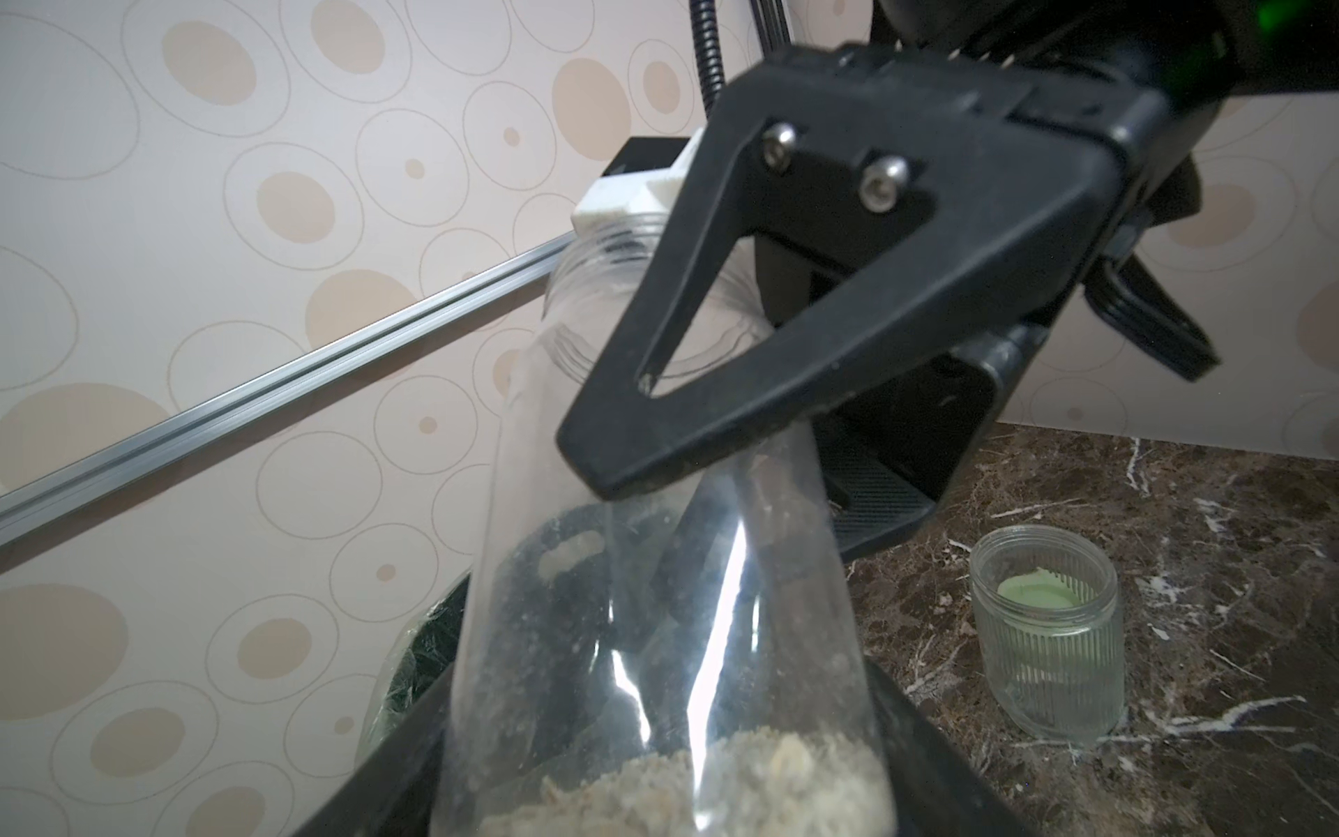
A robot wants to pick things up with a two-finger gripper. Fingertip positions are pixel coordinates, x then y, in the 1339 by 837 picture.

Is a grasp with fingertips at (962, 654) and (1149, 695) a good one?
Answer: No

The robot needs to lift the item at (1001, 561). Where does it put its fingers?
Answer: [[965, 601], [1133, 621]]

